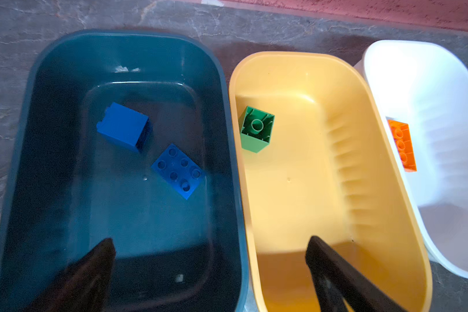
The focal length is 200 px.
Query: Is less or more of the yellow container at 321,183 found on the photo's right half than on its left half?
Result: more
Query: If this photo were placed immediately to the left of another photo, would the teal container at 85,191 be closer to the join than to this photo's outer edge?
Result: no
